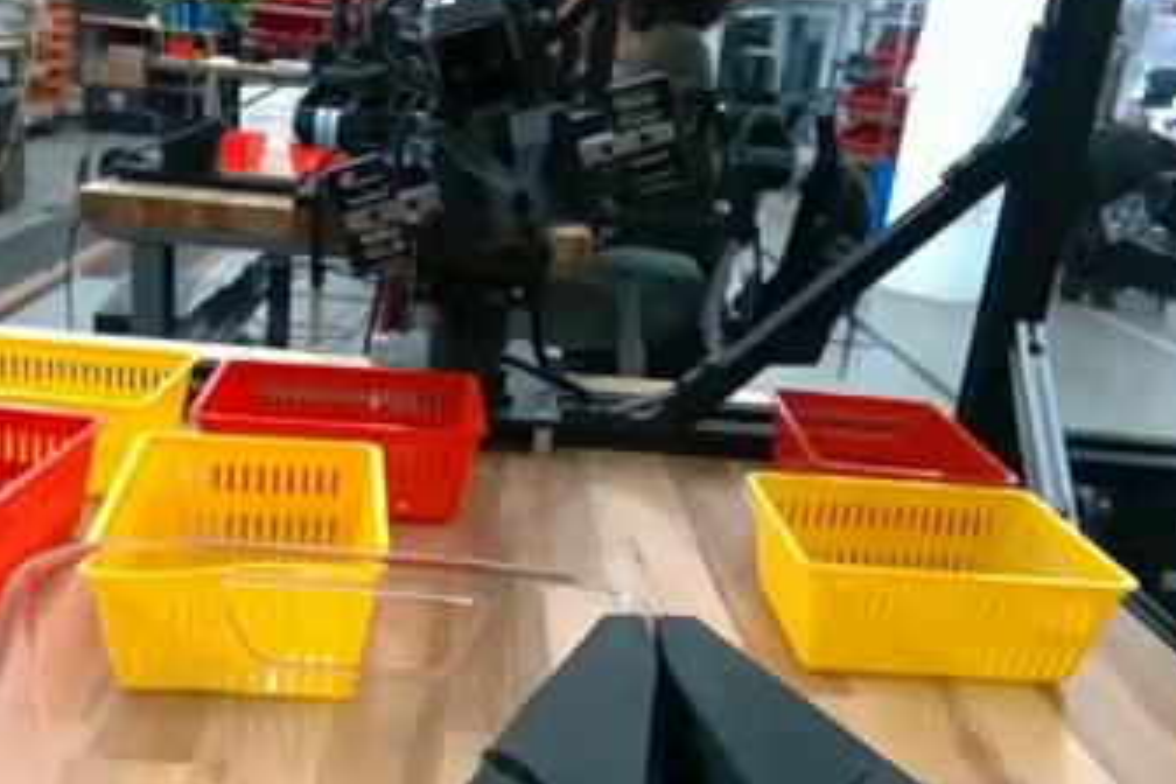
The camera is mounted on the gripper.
Operator: Cutting the print down the middle and keeping only the right piece, would you still have most of the yellow basket at (887, 582)?
Robot: yes
Operator: If the camera had to face away from the yellow basket at (887, 582), which way would it rotate, left or right?
Robot: left
